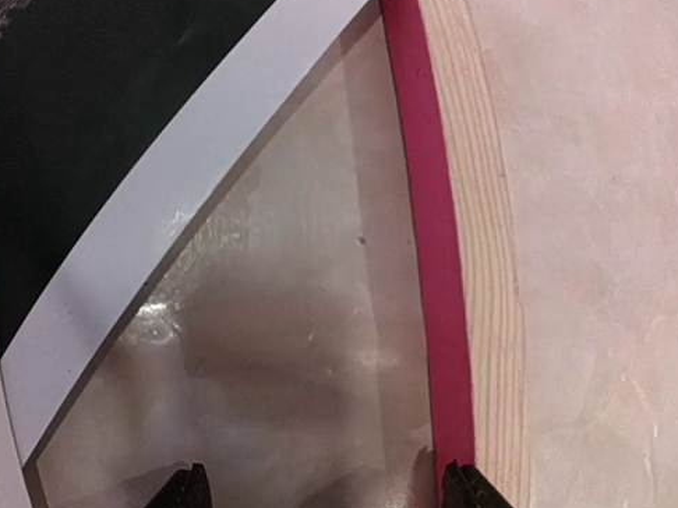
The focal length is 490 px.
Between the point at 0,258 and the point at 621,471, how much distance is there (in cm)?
17.9

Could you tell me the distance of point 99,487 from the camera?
0.295 ft

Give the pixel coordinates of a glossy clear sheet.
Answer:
(278, 332)

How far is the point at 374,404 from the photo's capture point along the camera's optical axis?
0.109m

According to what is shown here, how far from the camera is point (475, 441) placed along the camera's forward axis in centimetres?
9.4

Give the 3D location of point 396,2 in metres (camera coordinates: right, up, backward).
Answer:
(0.015, 0.061, -0.109)

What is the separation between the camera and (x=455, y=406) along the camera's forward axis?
3.99 inches

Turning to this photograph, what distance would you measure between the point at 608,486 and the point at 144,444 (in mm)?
135

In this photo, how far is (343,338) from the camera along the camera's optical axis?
0.108 metres

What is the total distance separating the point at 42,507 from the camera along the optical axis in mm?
85

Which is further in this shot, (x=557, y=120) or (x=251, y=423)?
(x=557, y=120)

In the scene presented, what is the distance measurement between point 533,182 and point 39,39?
12.8 cm

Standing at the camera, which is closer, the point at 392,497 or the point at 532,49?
the point at 392,497

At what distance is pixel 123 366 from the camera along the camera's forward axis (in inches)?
3.71

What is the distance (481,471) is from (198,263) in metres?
0.074

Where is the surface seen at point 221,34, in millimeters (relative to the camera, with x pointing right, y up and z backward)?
(-25, 47, -96)

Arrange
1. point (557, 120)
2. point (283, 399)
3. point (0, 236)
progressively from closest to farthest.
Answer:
point (0, 236), point (283, 399), point (557, 120)

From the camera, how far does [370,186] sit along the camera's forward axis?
11.3 centimetres
